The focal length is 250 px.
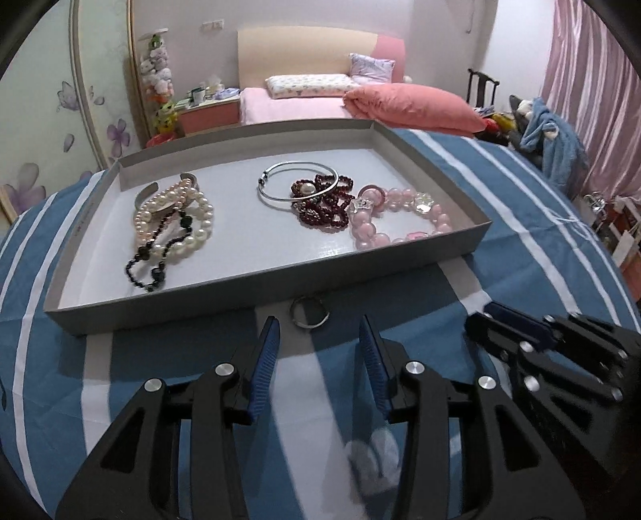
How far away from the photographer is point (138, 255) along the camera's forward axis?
137 millimetres

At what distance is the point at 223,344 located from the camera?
0.12 m

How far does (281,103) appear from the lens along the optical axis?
1.31m

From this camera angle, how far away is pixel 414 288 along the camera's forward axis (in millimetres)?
152

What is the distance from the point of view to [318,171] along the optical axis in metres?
0.23

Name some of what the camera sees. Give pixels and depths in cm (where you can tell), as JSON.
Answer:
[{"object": "tray", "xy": [257, 282], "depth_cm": 11.5}, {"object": "silver bangle", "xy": [299, 182]}, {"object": "pink bead bracelet", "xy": [401, 224]}, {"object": "black bead strand", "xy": [150, 260]}, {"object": "silver cuff", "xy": [144, 194], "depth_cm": 19.4}]

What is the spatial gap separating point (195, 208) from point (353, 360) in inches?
6.67

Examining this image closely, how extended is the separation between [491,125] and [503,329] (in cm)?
231.5

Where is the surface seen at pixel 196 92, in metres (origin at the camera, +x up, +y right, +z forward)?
(1.274, -0.939, 1.381)

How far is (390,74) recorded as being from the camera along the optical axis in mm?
1668

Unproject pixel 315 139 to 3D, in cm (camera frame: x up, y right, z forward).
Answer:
(14.2, -0.6, 26.6)

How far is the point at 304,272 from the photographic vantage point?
0.12 meters

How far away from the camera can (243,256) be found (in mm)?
160

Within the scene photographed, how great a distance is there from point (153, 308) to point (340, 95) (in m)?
1.82

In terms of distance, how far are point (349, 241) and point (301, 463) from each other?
14.1cm

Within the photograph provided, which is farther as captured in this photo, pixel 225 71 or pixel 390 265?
pixel 225 71

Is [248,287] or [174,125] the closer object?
[248,287]

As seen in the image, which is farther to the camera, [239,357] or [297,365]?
[297,365]
